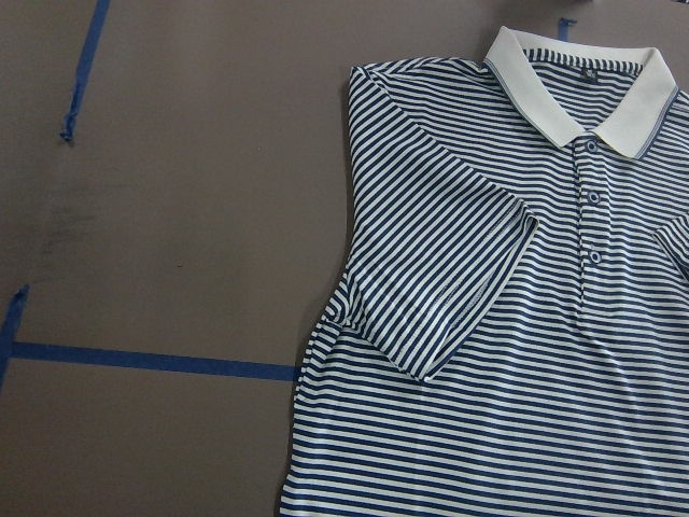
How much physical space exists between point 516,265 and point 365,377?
0.472ft

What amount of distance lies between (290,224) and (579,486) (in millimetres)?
269

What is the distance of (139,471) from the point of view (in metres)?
0.30

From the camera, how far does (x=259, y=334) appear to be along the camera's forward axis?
339mm

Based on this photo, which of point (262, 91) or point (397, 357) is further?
point (262, 91)

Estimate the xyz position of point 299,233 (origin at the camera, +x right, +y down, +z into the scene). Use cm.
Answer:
(-3.3, -2.1, 36.6)

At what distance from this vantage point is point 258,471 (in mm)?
313

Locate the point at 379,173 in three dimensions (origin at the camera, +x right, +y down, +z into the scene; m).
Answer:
(0.026, -0.067, 0.385)

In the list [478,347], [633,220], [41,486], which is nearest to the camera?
[41,486]

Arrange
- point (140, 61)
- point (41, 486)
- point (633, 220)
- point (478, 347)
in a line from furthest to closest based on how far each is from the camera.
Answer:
point (633, 220)
point (140, 61)
point (478, 347)
point (41, 486)

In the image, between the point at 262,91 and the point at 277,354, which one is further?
the point at 262,91

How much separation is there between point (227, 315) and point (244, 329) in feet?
0.05

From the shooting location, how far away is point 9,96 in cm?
36.3

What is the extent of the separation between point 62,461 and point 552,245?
371 mm

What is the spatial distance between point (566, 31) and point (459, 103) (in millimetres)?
146

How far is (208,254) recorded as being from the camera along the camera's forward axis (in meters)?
0.35

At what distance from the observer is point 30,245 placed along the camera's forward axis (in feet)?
1.09

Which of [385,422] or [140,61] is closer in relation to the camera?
[385,422]

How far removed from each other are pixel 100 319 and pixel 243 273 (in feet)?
0.32

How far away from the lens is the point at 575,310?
37.7cm

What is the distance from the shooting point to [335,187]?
0.38 m

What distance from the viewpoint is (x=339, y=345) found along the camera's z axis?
1.126 feet

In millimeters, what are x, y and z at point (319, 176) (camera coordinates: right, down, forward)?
(-20, -65, 384)
